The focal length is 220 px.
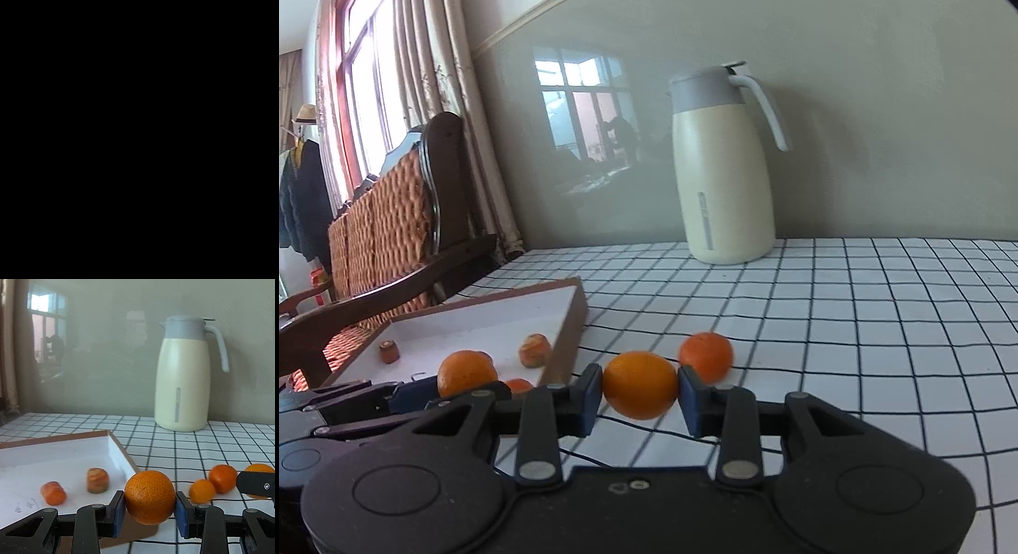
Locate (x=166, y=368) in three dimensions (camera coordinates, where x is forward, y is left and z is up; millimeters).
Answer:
(484, -64, 108)

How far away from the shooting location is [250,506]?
0.24 metres

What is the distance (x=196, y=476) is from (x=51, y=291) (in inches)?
26.76

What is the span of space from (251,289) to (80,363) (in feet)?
1.83

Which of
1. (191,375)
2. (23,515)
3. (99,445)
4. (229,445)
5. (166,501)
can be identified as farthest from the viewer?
(191,375)

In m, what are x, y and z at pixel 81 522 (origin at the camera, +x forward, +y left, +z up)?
(0.082, 0.024, -0.043)

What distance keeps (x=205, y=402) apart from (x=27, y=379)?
565 millimetres

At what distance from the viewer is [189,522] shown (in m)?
0.09

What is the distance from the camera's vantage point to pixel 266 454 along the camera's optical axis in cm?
38.5

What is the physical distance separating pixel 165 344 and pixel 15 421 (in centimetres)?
46.9

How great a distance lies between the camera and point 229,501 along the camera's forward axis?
0.843ft

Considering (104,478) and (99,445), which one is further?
(99,445)

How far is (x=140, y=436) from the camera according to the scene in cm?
47.6

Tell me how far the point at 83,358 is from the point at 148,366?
194 millimetres

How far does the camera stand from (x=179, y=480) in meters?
0.31

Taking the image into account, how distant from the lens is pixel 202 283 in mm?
530

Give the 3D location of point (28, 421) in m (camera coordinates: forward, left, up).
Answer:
(0.580, 0.313, -0.008)

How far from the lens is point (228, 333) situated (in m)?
0.56

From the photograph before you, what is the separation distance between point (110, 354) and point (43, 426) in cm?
27.4

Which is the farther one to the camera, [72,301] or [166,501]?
[72,301]

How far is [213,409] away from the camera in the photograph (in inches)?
24.12

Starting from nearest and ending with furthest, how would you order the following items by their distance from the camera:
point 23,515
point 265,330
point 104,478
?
point 23,515, point 104,478, point 265,330

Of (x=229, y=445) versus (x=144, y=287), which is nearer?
(x=229, y=445)
